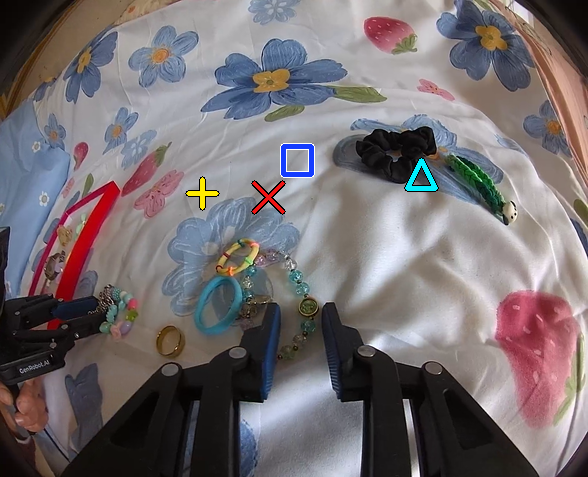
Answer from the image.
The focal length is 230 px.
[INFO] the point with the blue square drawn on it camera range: 19.8 centimetres
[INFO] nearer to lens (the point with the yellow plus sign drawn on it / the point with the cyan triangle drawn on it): the point with the cyan triangle drawn on it
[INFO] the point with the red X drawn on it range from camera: 18.2 centimetres
